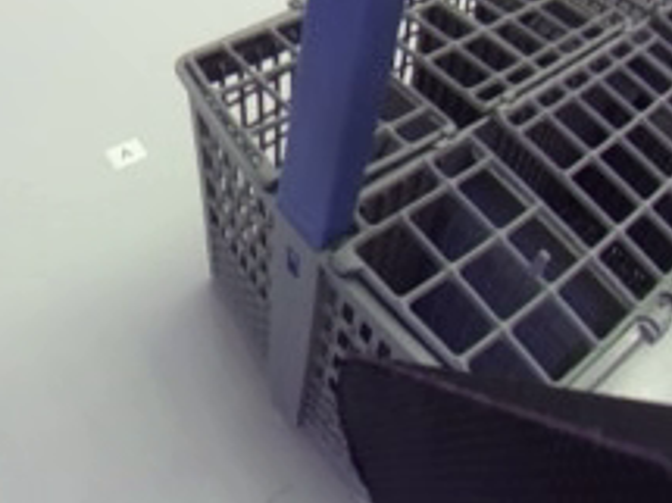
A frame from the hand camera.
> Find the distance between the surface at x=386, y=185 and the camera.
182 mm
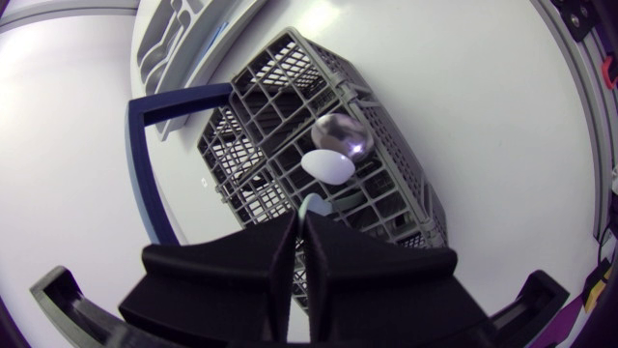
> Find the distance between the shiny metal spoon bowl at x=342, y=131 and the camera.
105 mm
